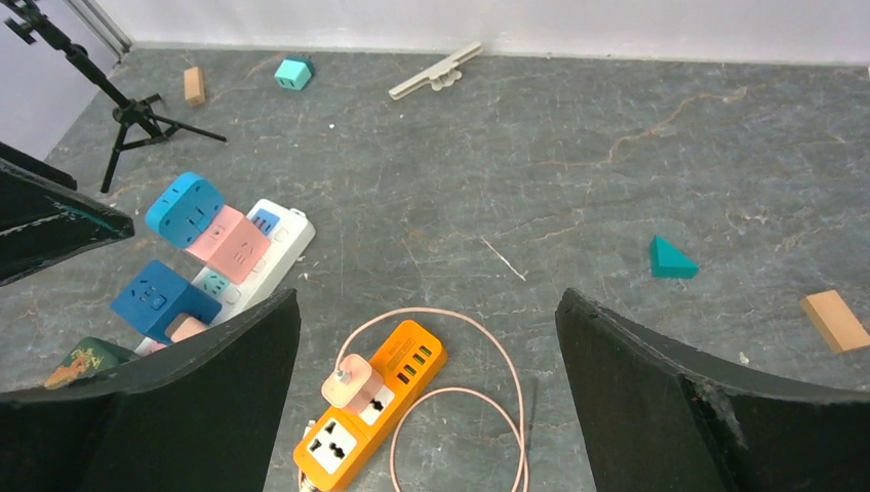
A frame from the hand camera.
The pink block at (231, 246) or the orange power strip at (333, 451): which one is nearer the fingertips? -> orange power strip
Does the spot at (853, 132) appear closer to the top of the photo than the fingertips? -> yes
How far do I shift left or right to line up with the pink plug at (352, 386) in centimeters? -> 6.3 to the left
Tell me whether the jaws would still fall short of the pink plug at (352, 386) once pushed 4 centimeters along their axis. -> yes
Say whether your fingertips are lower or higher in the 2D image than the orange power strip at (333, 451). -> higher
